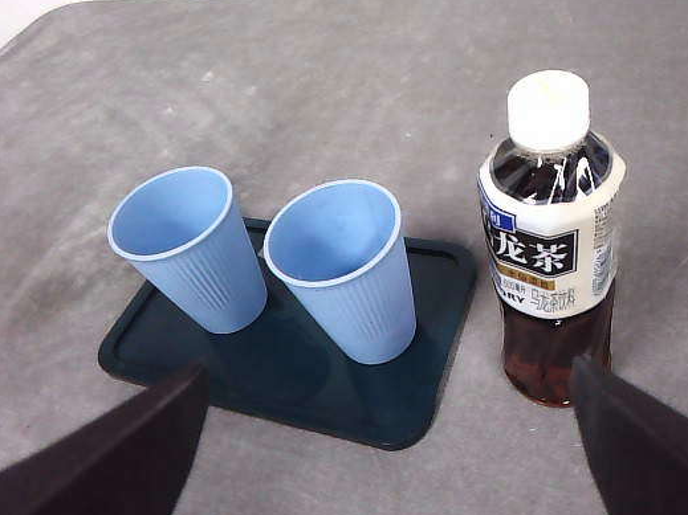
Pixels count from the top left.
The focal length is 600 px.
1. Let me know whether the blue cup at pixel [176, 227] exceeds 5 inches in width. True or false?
False
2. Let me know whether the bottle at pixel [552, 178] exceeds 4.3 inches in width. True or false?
False
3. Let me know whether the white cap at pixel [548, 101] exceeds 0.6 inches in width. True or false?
True
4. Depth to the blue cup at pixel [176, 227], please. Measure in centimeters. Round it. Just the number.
43
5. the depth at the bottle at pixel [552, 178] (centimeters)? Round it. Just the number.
24
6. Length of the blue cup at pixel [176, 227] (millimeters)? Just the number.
118
